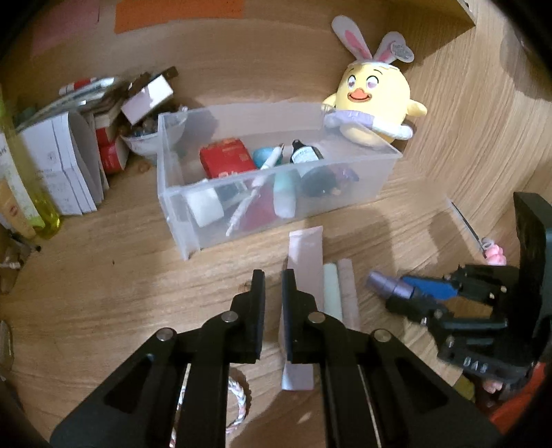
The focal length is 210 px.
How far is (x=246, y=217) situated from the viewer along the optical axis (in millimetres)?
178

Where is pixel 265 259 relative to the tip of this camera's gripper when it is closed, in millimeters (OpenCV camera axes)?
(-9, -2, 57)

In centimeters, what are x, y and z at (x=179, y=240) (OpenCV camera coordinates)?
(-7.6, 1.4, 15.4)

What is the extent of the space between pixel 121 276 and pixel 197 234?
0.288 ft

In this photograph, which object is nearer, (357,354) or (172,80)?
(357,354)

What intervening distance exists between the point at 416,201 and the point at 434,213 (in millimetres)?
38

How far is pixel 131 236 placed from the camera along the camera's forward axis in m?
0.18

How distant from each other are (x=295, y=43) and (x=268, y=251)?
1.193 ft

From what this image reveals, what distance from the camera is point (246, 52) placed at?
0.27 m

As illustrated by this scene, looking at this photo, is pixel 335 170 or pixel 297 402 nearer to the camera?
pixel 297 402

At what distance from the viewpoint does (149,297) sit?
146 millimetres

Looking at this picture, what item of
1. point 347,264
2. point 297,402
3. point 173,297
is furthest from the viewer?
point 347,264

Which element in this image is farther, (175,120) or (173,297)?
(175,120)

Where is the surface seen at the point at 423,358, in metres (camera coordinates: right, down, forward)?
(0.134, 0.124, 0.127)

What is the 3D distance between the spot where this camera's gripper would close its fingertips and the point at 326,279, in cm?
5.1

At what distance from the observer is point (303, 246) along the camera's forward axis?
0.19m

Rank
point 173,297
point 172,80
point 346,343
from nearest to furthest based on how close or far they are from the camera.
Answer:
1. point 346,343
2. point 173,297
3. point 172,80

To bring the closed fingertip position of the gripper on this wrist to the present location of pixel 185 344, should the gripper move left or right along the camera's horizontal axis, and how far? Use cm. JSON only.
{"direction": "left", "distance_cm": 3.3}

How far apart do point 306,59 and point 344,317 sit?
16.52 inches

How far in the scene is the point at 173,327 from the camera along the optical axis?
0.441 feet

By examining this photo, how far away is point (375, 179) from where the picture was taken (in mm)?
230

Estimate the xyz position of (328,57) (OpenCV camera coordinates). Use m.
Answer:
(0.105, -0.332, 0.319)

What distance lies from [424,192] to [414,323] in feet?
0.82

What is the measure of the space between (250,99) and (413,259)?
0.37m

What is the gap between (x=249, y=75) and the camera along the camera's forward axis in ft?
1.00

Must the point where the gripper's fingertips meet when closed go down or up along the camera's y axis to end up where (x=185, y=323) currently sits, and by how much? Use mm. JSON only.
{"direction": "down", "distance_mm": 43}

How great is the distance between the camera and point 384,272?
18.9cm
